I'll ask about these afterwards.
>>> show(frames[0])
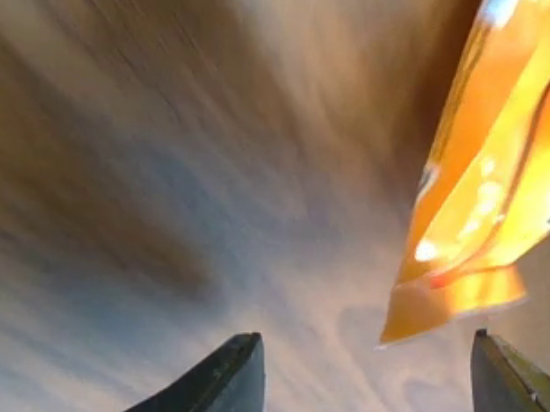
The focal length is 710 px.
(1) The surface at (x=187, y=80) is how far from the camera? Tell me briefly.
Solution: Estimated at 0.120 meters.
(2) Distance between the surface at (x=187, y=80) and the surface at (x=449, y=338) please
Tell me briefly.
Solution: 0.133 meters
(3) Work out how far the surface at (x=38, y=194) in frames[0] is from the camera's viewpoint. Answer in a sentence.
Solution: The depth is 0.120 meters.
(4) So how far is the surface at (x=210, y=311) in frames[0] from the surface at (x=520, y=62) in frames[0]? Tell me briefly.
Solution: roughly 0.081 meters
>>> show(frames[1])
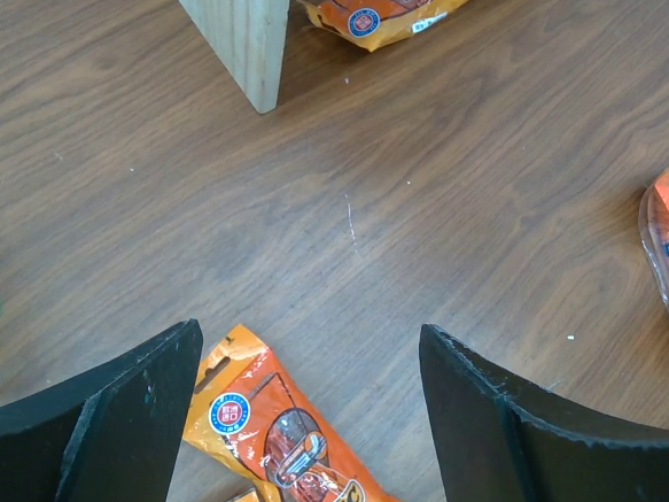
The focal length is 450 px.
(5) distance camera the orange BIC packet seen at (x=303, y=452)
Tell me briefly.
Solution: 0.262 meters.
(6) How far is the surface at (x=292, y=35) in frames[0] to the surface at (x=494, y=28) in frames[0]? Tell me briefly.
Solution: Straight line: 0.036 meters.
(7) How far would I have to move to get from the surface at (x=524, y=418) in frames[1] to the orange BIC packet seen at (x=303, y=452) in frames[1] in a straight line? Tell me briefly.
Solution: Around 0.216 meters.
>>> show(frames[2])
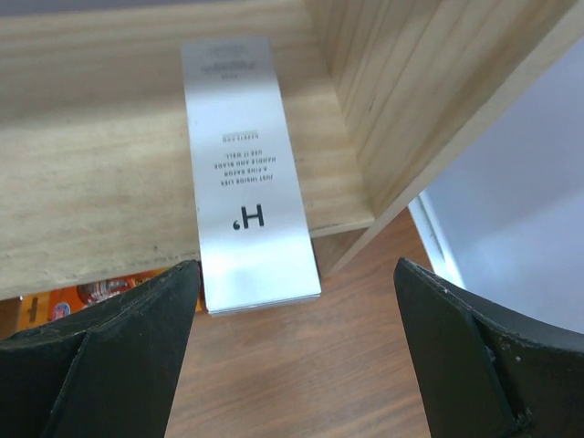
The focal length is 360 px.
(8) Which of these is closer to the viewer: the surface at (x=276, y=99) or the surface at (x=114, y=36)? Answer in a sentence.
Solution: The surface at (x=276, y=99) is nearer.
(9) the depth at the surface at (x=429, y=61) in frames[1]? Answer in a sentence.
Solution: The camera is 0.386 meters from the surface at (x=429, y=61) in frames[1].
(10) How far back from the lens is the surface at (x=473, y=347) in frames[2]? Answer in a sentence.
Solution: The camera is 0.084 meters from the surface at (x=473, y=347) in frames[2].
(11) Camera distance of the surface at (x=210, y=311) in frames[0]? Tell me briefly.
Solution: Depth: 0.156 meters.
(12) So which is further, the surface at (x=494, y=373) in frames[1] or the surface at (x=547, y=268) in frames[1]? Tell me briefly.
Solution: The surface at (x=547, y=268) in frames[1], by depth.
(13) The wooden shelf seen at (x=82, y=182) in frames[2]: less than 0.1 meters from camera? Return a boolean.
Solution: False
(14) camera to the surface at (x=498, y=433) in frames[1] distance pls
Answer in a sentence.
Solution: The depth is 0.079 meters.
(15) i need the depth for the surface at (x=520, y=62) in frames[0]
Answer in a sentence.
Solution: It's about 0.126 meters away.
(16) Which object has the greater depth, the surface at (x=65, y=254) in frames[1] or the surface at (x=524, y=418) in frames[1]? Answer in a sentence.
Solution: The surface at (x=65, y=254) in frames[1] is more distant.
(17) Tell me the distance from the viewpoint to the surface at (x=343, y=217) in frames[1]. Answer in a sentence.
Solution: The surface at (x=343, y=217) in frames[1] sits about 0.335 meters away.
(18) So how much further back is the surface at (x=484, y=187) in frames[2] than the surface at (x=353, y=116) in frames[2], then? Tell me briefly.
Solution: Estimated 0.168 meters.
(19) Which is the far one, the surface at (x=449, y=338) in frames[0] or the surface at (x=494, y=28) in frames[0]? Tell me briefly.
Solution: Looks like the surface at (x=449, y=338) in frames[0].
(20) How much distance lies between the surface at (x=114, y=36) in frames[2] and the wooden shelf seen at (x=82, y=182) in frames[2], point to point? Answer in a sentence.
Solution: It's about 0.117 meters.
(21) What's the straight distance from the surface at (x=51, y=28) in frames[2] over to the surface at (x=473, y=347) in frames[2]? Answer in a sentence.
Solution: That's roughly 0.325 meters.
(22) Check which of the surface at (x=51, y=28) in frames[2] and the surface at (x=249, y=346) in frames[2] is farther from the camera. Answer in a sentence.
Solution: The surface at (x=249, y=346) in frames[2] is deeper.
